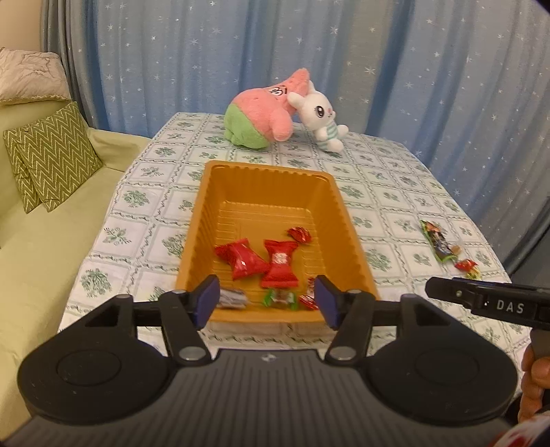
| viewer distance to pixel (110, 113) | 105.8 centimetres |
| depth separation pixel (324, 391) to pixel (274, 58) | 72.2 centimetres |
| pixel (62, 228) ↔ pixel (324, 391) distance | 104.6 centimetres |
